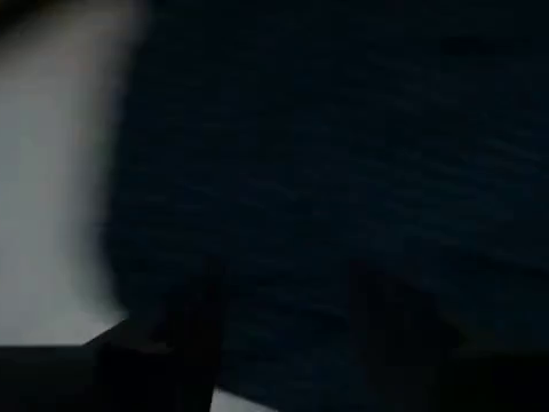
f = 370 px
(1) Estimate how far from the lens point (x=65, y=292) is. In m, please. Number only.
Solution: 0.215
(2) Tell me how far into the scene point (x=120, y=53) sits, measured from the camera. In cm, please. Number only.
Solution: 22.6
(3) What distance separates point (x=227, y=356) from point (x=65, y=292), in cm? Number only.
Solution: 10.5
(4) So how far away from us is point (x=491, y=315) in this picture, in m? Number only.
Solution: 0.245
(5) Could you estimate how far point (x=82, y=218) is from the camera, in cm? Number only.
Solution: 21.9
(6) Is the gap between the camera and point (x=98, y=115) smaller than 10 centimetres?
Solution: no
